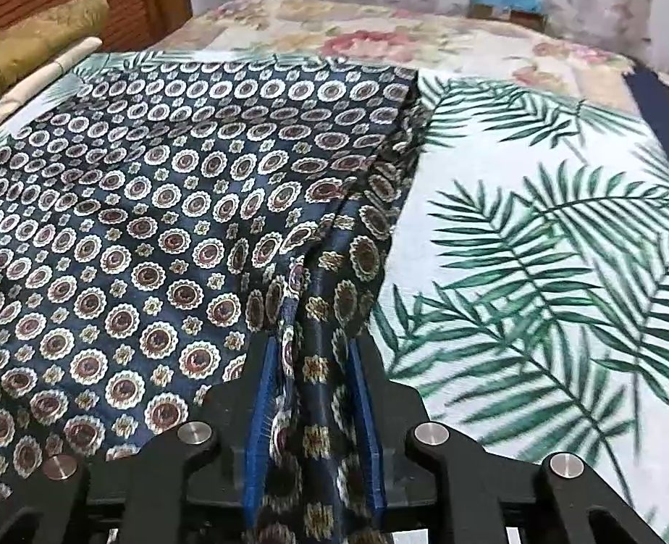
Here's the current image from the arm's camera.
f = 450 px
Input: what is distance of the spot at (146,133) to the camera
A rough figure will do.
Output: 32 cm
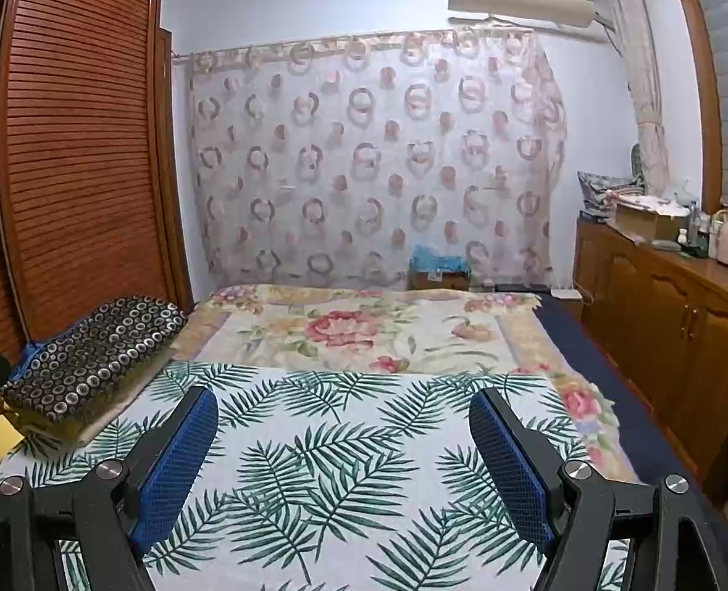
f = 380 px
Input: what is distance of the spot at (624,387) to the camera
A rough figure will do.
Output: 86 cm
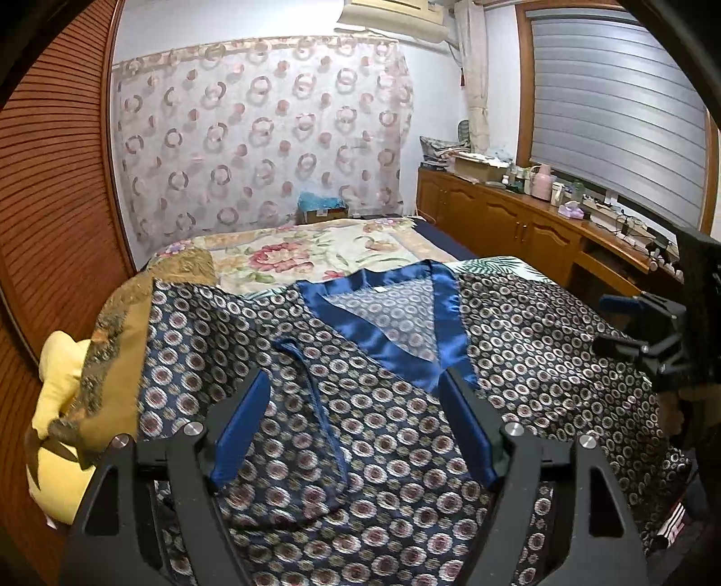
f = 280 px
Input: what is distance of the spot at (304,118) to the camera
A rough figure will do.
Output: 164 cm
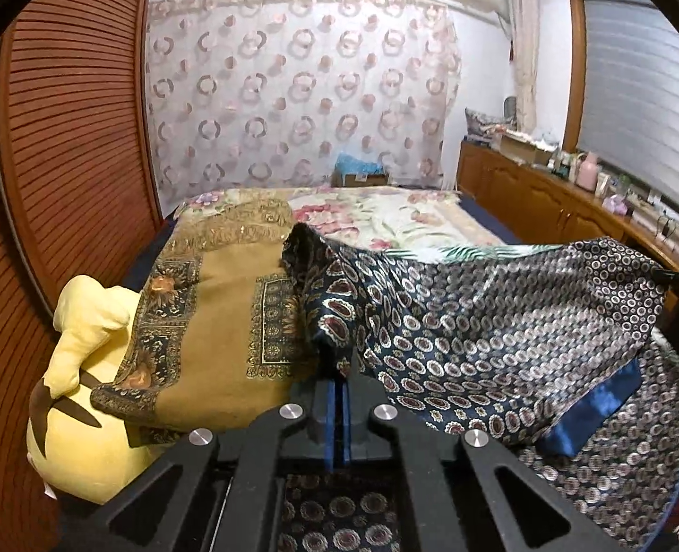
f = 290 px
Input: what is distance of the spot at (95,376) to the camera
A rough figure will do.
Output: 28 cm
